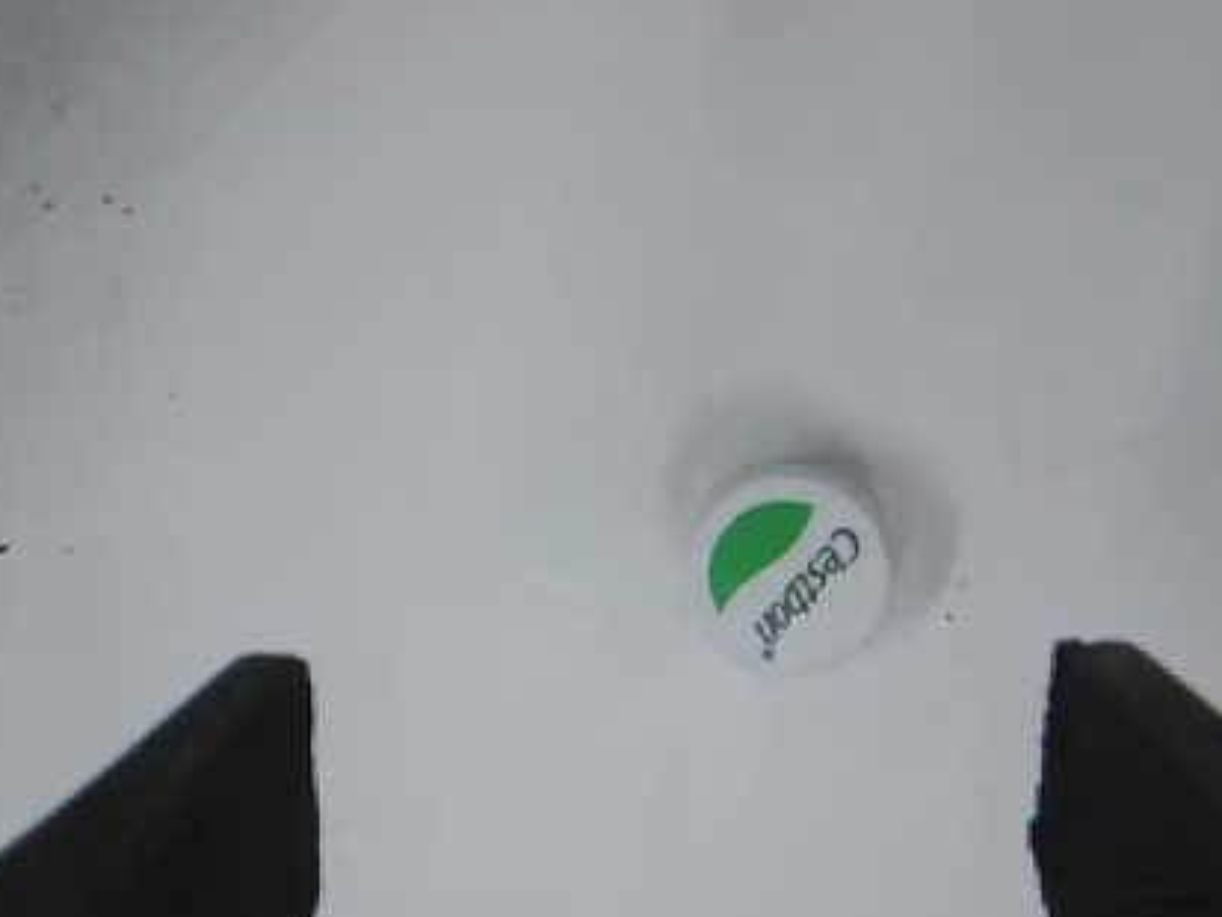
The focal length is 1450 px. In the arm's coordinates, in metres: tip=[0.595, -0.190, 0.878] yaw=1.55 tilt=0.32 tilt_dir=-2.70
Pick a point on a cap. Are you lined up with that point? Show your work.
Cap: at (788, 575)
Going straight down, the gripper lands at: (757, 550)
Error right in the picture ≈ 0.004 m
Error up in the picture ≈ -0.003 m
Picture right, in the arm's axes = (cos(yaw), sin(yaw)) = (cos(1.55), sin(1.55)) = (0.021, 1.000)
Picture up, in the arm's axes = (-sin(yaw), cos(yaw)) = (-1.000, 0.021)
Move = error right × picture right + error up × picture up = 0.004 × (0.021, 1.000) + (-0.003) × (-1.000, 0.021) = (0.003, 0.004) m
New position = tip + move = (0.595, -0.190) + (0.003, 0.004) = (0.598, -0.186) m
Length of the move = √(0.003² + 0.004²) = 0.005 m
Lined up (within 0.02 m)? 0.005 < 0.02, so yes
